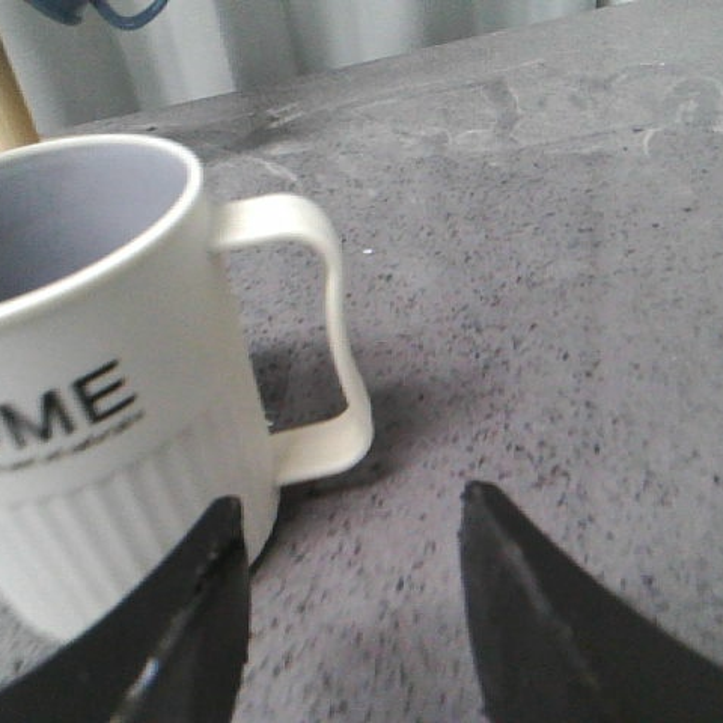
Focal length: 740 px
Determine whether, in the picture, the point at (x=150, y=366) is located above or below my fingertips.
In the picture, the point at (x=150, y=366) is above the fingertips.
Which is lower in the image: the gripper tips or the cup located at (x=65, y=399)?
The gripper tips are lower in the image.
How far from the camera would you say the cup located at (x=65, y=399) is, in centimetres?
The cup located at (x=65, y=399) sits about 12.9 centimeters away.
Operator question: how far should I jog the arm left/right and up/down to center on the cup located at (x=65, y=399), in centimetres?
Correction is 5.1 centimeters left and 1.7 centimeters up.
